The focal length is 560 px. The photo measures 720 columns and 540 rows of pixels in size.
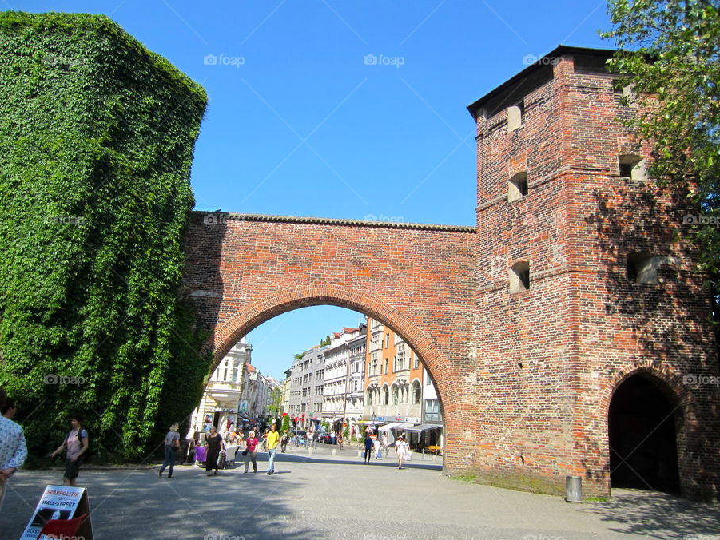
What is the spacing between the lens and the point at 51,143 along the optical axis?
48.3ft

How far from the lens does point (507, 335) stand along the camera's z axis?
52.6 feet

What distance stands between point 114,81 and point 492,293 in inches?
493

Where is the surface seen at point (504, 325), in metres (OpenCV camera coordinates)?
(4.18, 1.60, 16.22)

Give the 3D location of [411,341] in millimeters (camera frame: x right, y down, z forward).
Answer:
(1652, 2303, 18136)

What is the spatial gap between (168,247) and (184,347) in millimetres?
2990

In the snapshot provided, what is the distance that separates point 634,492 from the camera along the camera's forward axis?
14837 millimetres

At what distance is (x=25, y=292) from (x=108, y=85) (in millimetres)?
6186

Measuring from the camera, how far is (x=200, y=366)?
665 inches

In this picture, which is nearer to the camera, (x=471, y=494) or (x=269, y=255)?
(x=471, y=494)

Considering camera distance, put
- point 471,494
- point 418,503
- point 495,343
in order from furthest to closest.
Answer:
point 495,343 > point 471,494 > point 418,503

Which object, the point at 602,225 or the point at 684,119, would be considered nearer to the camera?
the point at 684,119

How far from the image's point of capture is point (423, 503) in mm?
11449

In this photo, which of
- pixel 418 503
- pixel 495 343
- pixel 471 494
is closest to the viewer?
pixel 418 503

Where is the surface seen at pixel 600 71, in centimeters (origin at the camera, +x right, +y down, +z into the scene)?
(686, -566, 1597)

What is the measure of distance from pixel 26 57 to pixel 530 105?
14454 mm

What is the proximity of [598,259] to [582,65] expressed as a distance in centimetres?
583

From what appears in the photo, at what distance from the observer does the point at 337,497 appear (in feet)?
38.6

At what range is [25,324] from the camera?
1320 cm

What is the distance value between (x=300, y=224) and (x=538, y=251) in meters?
7.59

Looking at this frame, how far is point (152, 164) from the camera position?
16480 millimetres

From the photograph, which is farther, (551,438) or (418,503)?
(551,438)

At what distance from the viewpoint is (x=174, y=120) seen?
17.4m
